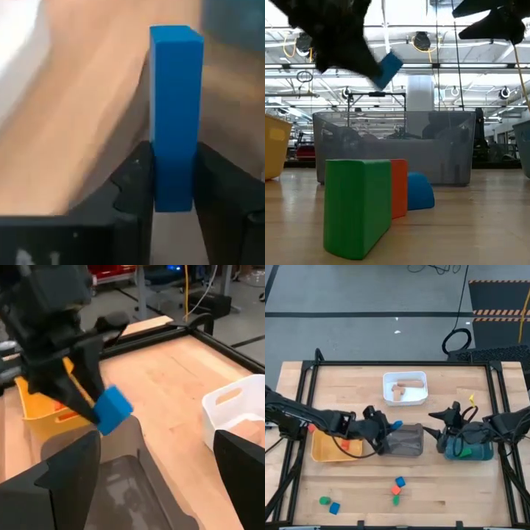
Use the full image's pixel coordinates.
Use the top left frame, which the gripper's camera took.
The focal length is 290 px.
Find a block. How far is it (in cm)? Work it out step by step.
Location: (176, 95)
Edges: (151, 118), (199, 118)
Size in the image = 199 - 151 = 48 px
Actual size ~ 1.4 cm
Distance from the camera = focal length * actual size / size in the image = 290 * 1.4 / 48 = 8.5 cm
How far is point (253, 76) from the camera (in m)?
0.32
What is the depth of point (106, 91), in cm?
30.3
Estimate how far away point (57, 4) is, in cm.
36.7
